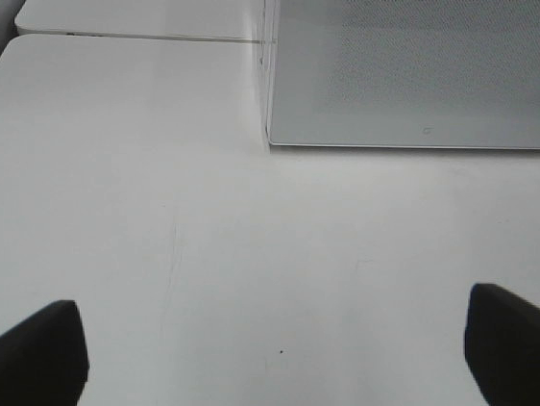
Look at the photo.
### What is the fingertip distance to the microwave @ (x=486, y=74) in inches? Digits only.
14.7

